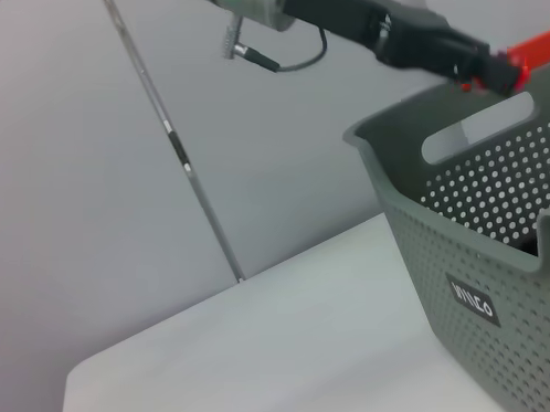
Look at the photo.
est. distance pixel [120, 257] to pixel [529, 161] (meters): 0.483
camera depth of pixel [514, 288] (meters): 0.349
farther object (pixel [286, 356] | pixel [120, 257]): pixel [120, 257]
